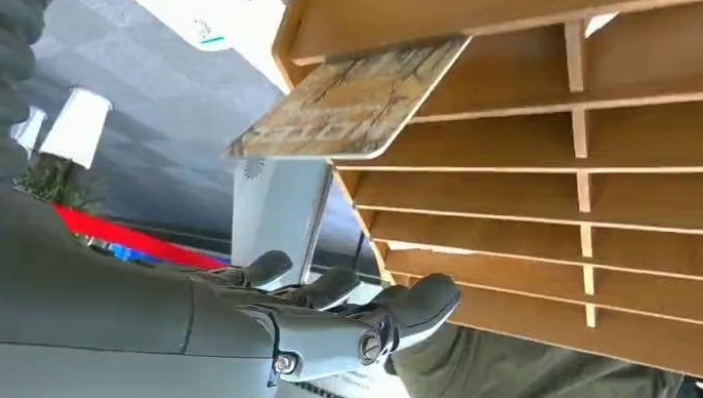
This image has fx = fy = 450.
Taking depth into account, the spot at [493, 28] and the spot at [700, 304] are 0.136 metres apart.
From the look of it, the patterned card at [352, 106] is 0.117 metres from the camera.
The z-distance from the camera to the spot at [93, 112] is 2.458 metres.
The spot at [493, 28] is at a depth of 0.125 metres.
